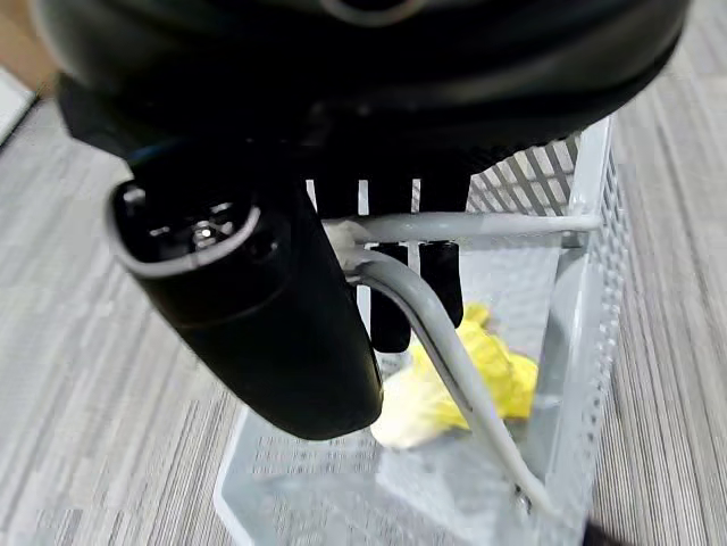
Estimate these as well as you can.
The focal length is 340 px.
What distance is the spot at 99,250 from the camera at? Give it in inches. 52.3 in
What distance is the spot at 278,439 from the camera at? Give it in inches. 12.3 in
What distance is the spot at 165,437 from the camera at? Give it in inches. 32.3 in
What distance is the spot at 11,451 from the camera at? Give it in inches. 38.9 in
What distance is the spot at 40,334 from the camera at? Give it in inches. 47.4 in
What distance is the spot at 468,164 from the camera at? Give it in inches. 2.9 in
